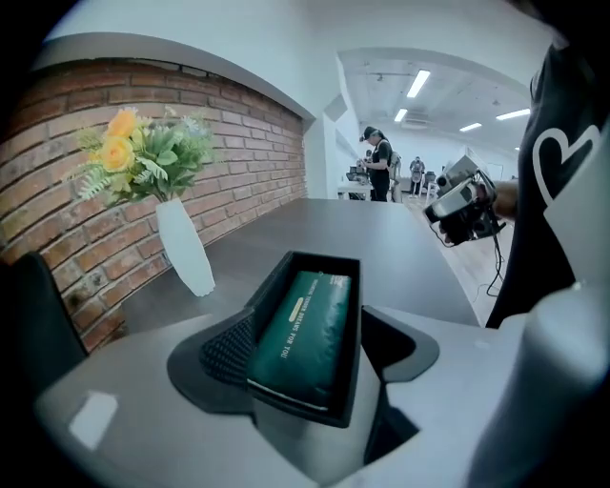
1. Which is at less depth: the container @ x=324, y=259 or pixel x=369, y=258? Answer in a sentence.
The container @ x=324, y=259 and pixel x=369, y=258 differ in depth, and the closer of them is the container @ x=324, y=259.
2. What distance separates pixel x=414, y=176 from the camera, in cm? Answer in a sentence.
From where the picture was taken, pixel x=414, y=176 is about 381.7 cm away.
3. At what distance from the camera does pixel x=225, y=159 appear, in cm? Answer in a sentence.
Pixel x=225, y=159 sits 49.1 cm from the camera.
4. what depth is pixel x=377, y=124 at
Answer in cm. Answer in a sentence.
The distance between the lens and pixel x=377, y=124 is 396.6 cm.
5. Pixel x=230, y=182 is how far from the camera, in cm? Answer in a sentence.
Along the camera's viewing axis, pixel x=230, y=182 is 53.7 cm out.
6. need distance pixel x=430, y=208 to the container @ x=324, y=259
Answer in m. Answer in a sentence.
Between pixel x=430, y=208 and the container @ x=324, y=259, the distance is 0.174 m.
